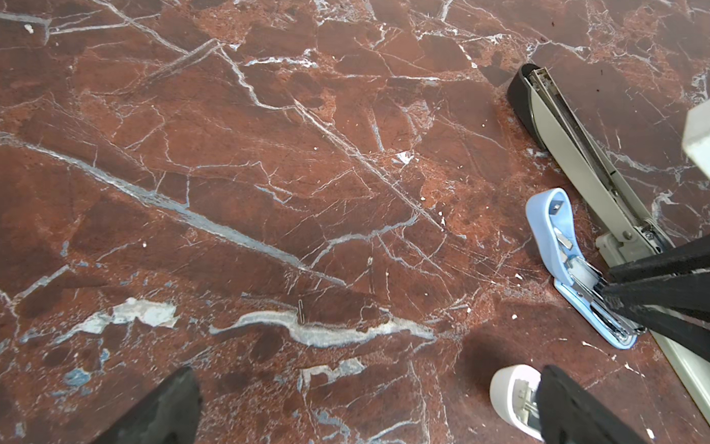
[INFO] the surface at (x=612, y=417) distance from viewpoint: 75 millimeters.
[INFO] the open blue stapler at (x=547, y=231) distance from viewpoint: 201 millimeters.
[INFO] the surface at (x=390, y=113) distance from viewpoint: 263 millimeters.
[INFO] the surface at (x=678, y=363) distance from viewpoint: 221 millimeters.
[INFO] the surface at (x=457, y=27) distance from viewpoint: 310 millimeters.
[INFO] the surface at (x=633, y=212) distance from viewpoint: 234 millimeters.
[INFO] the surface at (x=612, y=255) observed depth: 240 millimeters.
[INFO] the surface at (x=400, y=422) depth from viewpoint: 192 millimeters.
